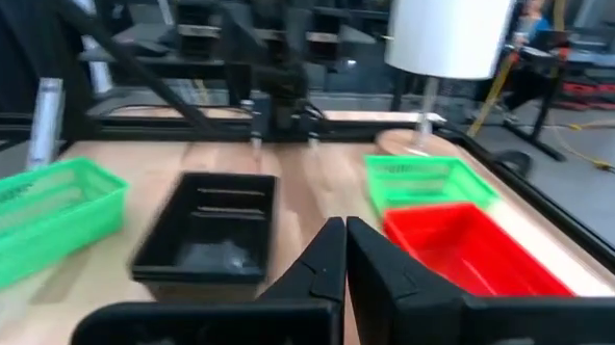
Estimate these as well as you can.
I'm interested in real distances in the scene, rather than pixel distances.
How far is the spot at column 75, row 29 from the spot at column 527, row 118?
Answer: roughly 376.9 cm
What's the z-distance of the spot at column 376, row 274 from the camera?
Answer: roughly 6.9 cm
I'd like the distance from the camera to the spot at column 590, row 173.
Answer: roughly 251.7 cm
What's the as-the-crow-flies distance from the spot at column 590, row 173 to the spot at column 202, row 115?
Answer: roughly 303.7 cm
